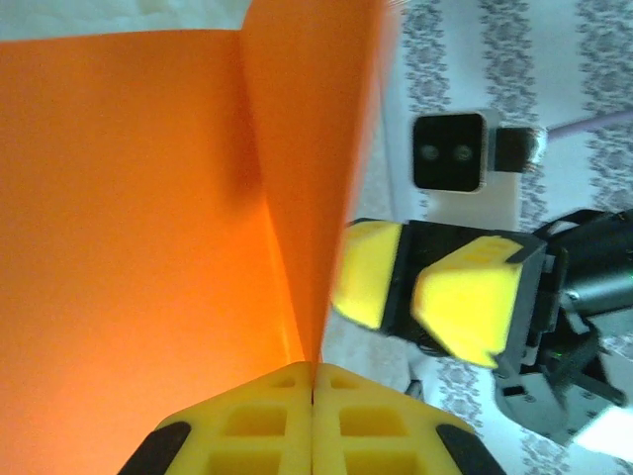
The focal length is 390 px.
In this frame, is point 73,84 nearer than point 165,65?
Yes

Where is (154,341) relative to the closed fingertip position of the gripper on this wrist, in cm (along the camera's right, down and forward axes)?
(-8.2, 1.8, 10.8)

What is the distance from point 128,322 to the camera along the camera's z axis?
19.3cm

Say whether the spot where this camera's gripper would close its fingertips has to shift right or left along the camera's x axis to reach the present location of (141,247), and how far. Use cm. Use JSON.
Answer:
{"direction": "left", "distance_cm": 8.5}

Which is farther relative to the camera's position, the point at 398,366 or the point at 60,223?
the point at 398,366

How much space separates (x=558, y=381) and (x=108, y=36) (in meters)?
0.334

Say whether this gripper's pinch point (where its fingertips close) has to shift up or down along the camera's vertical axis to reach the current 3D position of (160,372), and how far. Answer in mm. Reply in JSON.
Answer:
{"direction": "down", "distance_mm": 35}

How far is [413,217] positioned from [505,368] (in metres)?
0.610

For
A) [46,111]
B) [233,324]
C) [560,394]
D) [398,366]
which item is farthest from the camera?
[398,366]

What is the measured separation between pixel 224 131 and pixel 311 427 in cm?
17.5

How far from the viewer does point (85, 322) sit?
0.591ft

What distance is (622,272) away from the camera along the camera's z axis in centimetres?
21.9

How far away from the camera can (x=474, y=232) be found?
201 millimetres

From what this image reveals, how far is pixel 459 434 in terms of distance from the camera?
2.38 inches

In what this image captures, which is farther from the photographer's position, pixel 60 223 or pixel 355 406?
pixel 60 223

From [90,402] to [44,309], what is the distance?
0.163ft

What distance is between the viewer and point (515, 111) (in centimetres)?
64.8

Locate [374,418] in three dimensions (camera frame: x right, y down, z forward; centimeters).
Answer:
(1.2, 3.3, 7.1)

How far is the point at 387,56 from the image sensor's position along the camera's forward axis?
74.2cm

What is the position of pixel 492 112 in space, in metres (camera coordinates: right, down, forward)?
(0.093, -0.066, 0.197)

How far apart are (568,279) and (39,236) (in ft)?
0.926

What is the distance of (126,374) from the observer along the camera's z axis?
0.632ft

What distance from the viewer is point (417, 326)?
213 mm

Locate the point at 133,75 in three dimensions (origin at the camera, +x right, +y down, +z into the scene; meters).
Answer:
(-0.084, -0.078, 0.183)

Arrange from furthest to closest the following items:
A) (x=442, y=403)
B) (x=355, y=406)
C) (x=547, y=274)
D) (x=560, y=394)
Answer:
(x=442, y=403) > (x=560, y=394) > (x=547, y=274) > (x=355, y=406)

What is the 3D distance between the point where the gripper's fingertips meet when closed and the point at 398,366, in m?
0.603

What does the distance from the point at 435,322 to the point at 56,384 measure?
16.5 cm
